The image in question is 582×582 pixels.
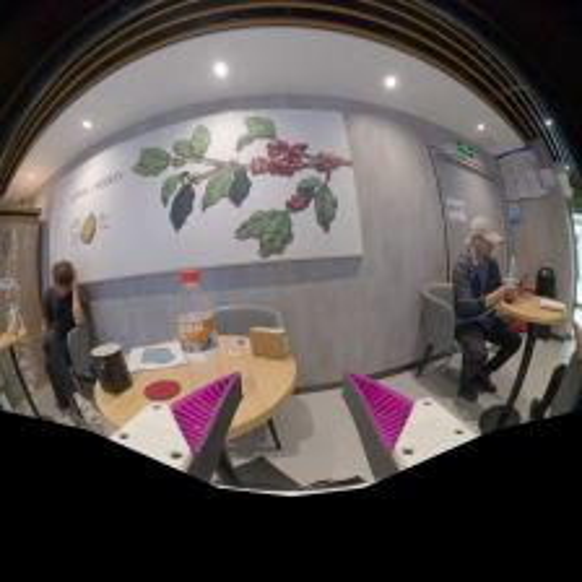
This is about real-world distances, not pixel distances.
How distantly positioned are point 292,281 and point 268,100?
1.486 m

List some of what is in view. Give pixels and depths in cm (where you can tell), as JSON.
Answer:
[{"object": "dark cup", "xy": [110, 367], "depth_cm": 35.2}, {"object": "orange band", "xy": [196, 331]}, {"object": "leaf mural", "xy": [248, 183], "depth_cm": 139.0}, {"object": "round wooden table", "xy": [261, 388], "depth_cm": 43.9}, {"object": "chair", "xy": [245, 320], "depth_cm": 137.0}, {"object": "person", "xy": [479, 292], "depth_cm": 121.1}]

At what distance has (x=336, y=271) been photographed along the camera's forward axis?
62.75 inches

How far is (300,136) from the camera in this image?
1378 millimetres

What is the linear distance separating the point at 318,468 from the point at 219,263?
4.572ft

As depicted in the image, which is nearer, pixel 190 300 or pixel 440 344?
pixel 190 300

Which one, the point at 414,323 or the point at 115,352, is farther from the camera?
the point at 414,323

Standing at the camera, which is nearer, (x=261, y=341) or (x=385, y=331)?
(x=261, y=341)

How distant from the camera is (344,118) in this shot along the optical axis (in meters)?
1.423

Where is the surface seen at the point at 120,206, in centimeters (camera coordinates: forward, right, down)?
(128.1, -131.2, -64.4)

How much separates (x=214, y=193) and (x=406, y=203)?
1486 millimetres

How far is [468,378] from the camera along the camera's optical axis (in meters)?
1.155

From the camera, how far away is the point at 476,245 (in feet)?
3.916

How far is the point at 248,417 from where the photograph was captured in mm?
341

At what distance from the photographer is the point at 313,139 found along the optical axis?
1.392 m

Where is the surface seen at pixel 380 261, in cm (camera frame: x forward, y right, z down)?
(163.6, 68.3, -22.2)

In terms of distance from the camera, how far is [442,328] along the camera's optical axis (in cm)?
136.1

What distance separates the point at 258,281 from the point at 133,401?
1220 millimetres
